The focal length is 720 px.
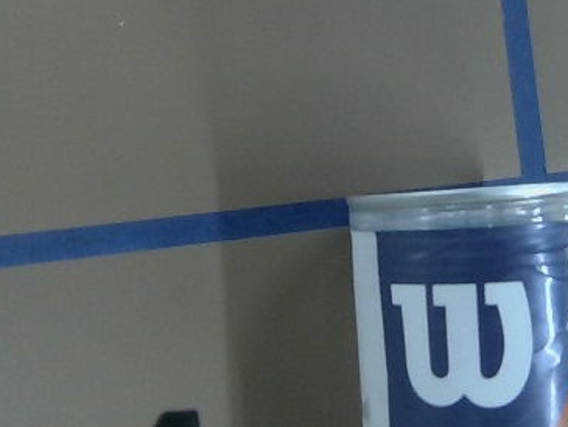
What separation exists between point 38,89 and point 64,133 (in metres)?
0.016

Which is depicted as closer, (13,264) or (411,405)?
(411,405)

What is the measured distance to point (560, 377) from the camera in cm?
17.5

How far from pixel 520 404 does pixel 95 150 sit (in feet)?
0.489

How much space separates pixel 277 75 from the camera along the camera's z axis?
242 millimetres

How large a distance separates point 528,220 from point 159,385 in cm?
13.1

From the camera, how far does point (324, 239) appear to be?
0.246 metres

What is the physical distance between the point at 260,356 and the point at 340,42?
0.108m

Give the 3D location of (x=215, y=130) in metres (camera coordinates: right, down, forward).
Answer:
(-0.022, -0.028, 0.241)

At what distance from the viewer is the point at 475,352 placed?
0.178 meters

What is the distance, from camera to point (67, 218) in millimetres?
238

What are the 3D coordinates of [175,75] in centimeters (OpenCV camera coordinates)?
(-3.6, -4.5, 23.9)

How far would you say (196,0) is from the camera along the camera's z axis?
240 mm

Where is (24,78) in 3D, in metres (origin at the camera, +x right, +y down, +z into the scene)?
(-0.082, -0.043, 0.235)

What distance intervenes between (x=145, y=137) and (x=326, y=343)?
3.56 inches

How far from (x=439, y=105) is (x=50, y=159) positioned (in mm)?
130

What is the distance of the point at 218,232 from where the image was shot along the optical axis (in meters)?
0.242

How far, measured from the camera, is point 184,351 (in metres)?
0.242

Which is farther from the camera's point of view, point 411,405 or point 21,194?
point 21,194

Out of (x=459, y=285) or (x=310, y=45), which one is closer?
(x=459, y=285)

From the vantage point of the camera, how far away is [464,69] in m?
0.248
